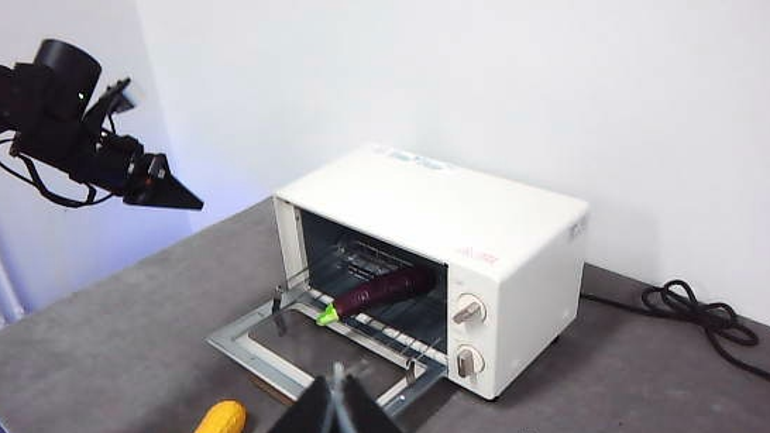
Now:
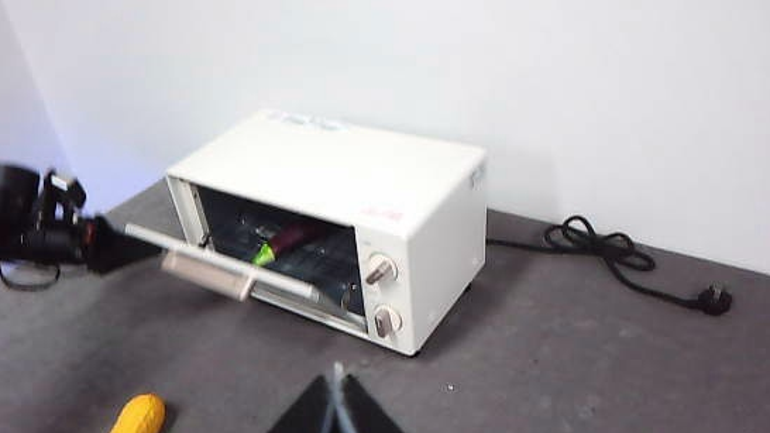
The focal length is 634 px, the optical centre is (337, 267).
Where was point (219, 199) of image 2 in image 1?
[319, 224]
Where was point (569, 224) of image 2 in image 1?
[669, 288]
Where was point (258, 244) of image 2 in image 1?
[349, 271]
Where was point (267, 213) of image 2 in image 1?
[363, 242]
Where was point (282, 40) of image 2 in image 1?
[395, 79]
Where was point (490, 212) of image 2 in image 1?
[587, 266]
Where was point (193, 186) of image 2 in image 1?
[297, 209]
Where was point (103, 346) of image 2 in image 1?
[195, 350]
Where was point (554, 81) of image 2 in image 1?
[668, 142]
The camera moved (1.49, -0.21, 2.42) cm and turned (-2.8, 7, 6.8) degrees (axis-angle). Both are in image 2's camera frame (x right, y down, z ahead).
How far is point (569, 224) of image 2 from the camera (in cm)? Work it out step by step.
Match in image 1: (669, 288)
Lens distortion: small
Corrected for the turn = (669, 288) rotated by (2.8, -7, -6.8) degrees = (575, 224)
Shift in x = 575 - 569 = 6 px, too small to triangulate
Estimated depth ~ 91.2 cm
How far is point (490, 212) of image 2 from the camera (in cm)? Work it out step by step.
Match in image 1: (587, 266)
Lens distortion: small
Corrected for the turn = (587, 266) rotated by (2.8, -7, -6.8) degrees = (498, 212)
Shift in x = 498 - 490 = 8 px, too small to triangulate
Estimated depth ~ 101.4 cm
